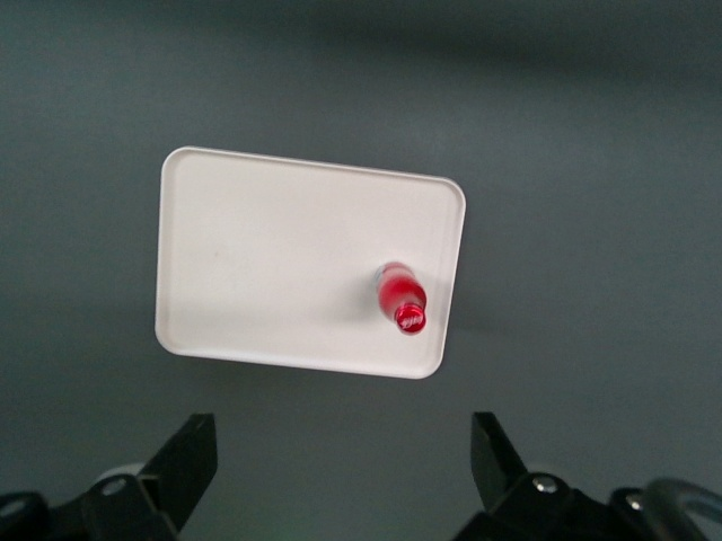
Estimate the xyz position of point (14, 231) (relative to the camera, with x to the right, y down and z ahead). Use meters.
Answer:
(-0.442, -0.050, 0.540)

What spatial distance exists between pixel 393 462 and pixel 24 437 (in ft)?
1.650

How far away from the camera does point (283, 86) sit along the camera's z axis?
52.7 centimetres

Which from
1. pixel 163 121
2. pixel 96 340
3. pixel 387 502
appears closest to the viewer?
pixel 163 121

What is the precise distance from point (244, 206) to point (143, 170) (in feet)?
0.428

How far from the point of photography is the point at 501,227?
0.566 m

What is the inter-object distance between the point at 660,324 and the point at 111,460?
782 millimetres

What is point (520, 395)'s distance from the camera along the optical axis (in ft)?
1.981

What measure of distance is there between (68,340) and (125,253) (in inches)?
5.64

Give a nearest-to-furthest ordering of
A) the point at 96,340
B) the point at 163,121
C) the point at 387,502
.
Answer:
the point at 163,121 → the point at 96,340 → the point at 387,502

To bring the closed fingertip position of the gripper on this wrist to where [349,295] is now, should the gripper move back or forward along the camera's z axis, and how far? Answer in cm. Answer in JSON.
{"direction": "forward", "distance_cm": 41.5}

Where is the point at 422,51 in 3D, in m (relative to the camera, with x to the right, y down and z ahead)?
(0.069, -0.269, 0.527)

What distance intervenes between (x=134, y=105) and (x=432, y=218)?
391 mm

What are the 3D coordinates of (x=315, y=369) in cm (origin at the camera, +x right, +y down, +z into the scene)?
(-6.8, 13.2, 58.5)

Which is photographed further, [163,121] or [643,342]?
[643,342]

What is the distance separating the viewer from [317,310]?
1.874 ft

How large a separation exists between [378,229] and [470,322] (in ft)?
0.582

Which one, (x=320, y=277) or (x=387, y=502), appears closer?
(x=320, y=277)

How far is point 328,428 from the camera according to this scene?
599mm

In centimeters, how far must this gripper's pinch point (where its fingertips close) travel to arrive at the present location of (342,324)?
42.2

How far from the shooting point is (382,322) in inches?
22.76

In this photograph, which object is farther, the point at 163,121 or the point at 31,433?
the point at 31,433

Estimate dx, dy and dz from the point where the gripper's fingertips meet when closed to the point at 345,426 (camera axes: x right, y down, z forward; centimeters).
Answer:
(-1.8, 16.2, 44.5)

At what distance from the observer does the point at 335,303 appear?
57.1cm

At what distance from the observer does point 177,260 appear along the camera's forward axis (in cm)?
55.4

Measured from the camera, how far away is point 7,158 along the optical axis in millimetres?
526

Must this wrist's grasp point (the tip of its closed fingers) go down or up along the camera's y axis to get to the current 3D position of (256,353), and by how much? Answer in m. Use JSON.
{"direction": "down", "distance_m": 0.056}
